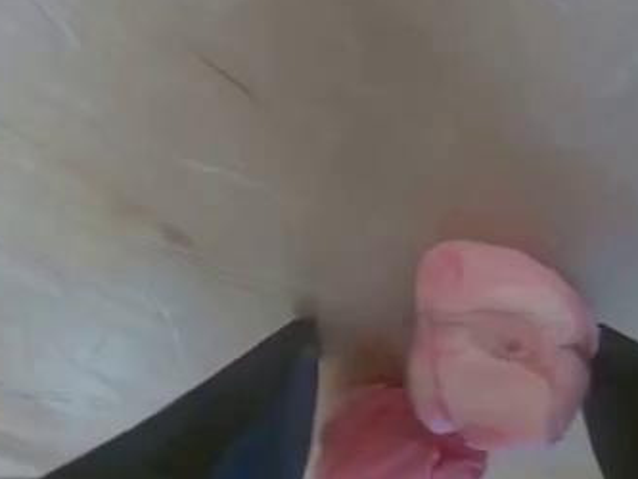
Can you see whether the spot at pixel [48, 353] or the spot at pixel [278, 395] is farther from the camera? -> the spot at pixel [48, 353]
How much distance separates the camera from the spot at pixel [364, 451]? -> 0.095 m
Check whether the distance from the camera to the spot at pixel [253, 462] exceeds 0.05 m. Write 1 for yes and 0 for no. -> 1
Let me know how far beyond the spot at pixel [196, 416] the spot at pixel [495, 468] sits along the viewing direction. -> 0.041 m
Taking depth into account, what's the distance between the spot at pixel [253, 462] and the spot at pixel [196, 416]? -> 0.008 m
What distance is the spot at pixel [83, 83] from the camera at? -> 0.092 m
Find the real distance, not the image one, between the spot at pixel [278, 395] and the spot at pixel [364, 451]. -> 0.028 m
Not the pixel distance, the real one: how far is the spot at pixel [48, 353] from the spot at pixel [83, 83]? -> 0.049 m
